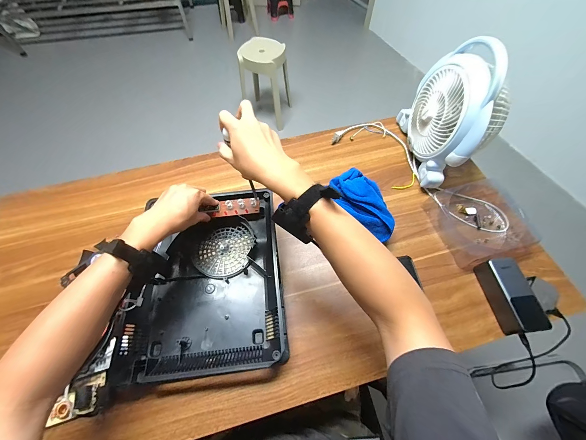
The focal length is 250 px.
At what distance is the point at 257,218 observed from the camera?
543 millimetres

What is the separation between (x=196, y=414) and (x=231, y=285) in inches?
8.20

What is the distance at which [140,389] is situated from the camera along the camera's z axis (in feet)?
1.365

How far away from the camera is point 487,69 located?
45.6cm

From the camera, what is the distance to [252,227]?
1.726ft

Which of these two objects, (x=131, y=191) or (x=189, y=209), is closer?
(x=189, y=209)

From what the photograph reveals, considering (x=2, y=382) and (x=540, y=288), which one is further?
(x=540, y=288)

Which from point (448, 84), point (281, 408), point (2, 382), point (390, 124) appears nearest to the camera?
point (2, 382)

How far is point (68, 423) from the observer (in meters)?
0.396

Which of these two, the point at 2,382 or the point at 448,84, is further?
the point at 448,84

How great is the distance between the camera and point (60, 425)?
1.290 feet

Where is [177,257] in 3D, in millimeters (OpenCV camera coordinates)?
(-236, 77, 505)

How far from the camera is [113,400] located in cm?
40.9

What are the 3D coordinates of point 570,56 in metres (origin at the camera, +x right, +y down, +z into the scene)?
(1.486, -0.872, 1.319)

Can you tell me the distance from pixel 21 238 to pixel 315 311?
676 mm

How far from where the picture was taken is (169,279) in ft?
1.583

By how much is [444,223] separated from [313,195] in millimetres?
402

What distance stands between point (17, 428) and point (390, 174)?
0.723 metres

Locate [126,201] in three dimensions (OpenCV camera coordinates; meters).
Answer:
(-0.414, -0.046, 0.613)

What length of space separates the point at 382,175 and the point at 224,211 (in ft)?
1.314

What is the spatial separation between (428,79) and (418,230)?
1.200ft

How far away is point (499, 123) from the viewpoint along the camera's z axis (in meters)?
0.505

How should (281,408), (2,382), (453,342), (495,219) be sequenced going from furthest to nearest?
(495,219), (453,342), (281,408), (2,382)
